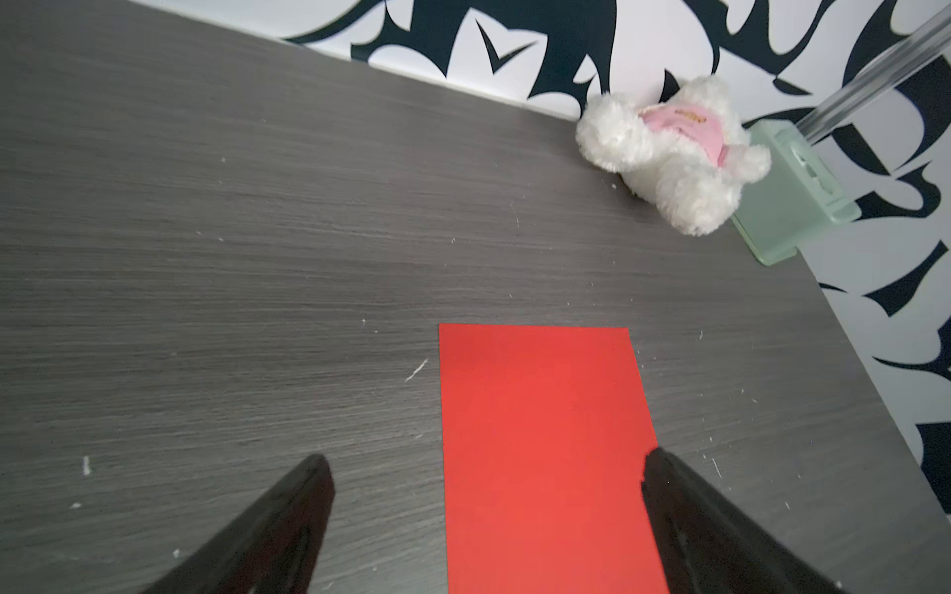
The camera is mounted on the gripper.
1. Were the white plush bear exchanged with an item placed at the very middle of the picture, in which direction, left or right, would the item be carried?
right
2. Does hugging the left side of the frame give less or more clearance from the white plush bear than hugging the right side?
more
